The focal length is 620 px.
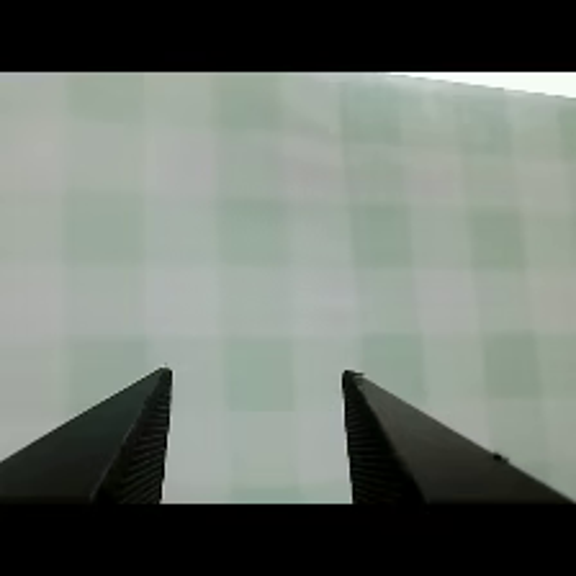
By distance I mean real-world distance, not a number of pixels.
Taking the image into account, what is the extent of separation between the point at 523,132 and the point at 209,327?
0.812 ft

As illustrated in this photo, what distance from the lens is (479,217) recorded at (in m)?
0.383

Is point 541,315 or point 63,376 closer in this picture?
point 63,376

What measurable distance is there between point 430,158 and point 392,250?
0.068 m

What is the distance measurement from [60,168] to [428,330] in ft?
0.728

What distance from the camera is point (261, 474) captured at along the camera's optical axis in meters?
0.319

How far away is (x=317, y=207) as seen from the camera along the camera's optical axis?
354 mm

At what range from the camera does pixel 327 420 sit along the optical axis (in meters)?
0.334

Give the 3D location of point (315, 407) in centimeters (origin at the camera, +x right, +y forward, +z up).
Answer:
(2.5, 33.4, -5.9)

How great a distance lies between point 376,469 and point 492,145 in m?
0.350

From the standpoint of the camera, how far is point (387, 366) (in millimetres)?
350

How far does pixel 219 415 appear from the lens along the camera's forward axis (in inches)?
12.54

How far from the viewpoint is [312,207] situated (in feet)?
1.159

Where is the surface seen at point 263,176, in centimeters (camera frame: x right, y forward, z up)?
(-0.3, 34.9, 6.9)

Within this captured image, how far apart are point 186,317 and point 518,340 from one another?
203 millimetres

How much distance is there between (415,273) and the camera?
364 mm

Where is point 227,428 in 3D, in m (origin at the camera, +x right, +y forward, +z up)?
(-0.021, 0.319, -0.067)

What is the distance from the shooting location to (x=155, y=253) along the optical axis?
1.064ft
